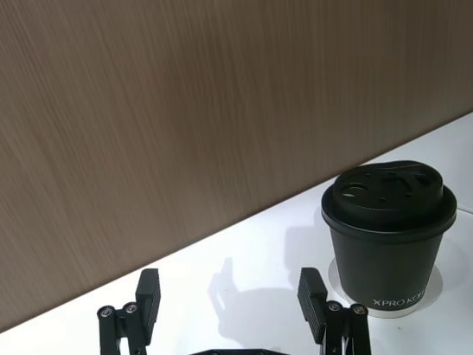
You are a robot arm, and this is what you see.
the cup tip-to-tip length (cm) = 11.6
